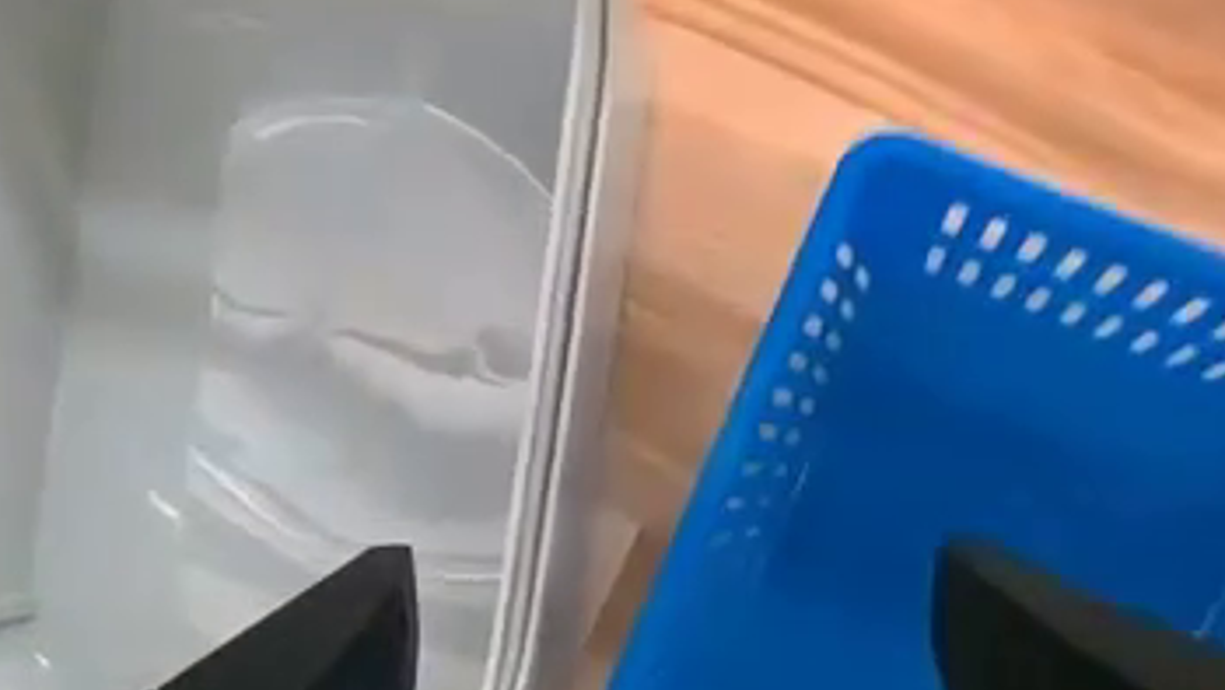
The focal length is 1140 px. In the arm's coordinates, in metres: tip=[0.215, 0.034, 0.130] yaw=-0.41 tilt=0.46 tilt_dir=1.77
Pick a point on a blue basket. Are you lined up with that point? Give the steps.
Blue basket: at (866, 551)
Going straight down, the gripper lands at: (813, 486)
Gap right in the image ≈ 0.012 m
Gap up in the image ≈ -0.015 m
Image right, in the arm's axes = (cos(yaw), sin(yaw)) = (cos(-0.41), sin(-0.41)) = (0.917, -0.399)
Image up, in the arm's axes = (-sin(yaw), cos(yaw)) = (0.399, 0.917)
Move = gap right × image right + gap up × image up = 0.012 × (0.917, -0.399) + (-0.015) × (0.399, 0.917) = (0.005, -0.019) m
Target = tip + move = (0.215, 0.034) + (0.005, -0.019) = (0.220, 0.015) m
Distance to move = √(0.005² + (-0.019)²) = 0.01965 m
Lined up (within 0.02 m)? 0.01965 < 0.02, so yes
